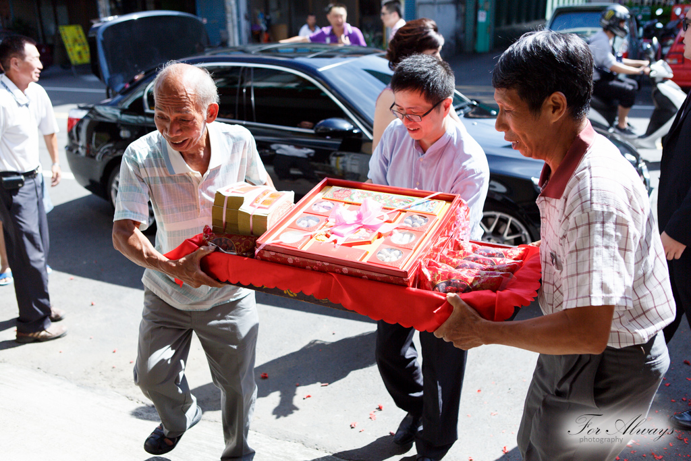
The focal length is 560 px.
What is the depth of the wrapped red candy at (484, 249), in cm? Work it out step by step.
Opposite edges: (453, 245), (525, 254)
Physical size ~ 27.1 cm
Size in pixels = sqrt((525 - 453)**2 + (254 - 245)**2) = 73 px
Depth = focal length * physical size / size in pixels = 560 * 27.1 / 73 = 207.9 cm
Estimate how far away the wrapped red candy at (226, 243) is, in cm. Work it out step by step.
Opposite edges: (203, 236), (255, 248)
Physical size ~ 20.1 cm
Size in pixels = sqrt((255 - 203)**2 + (248 - 236)**2) = 53 px
Depth = focal length * physical size / size in pixels = 560 * 20.1 / 53 = 212.4 cm
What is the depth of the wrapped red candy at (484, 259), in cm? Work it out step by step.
Opposite edges: (439, 256), (518, 261)
Physical size ~ 28.5 cm
Size in pixels = sqrt((518 - 439)**2 + (261 - 256)**2) = 79 px
Depth = focal length * physical size / size in pixels = 560 * 28.5 / 79 = 202.0 cm
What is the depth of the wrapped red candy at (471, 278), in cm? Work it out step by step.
Opposite edges: (419, 273), (505, 287)
Physical size ~ 28.5 cm
Size in pixels = sqrt((505 - 419)**2 + (287 - 273)**2) = 87 px
Depth = focal length * physical size / size in pixels = 560 * 28.5 / 87 = 183.4 cm
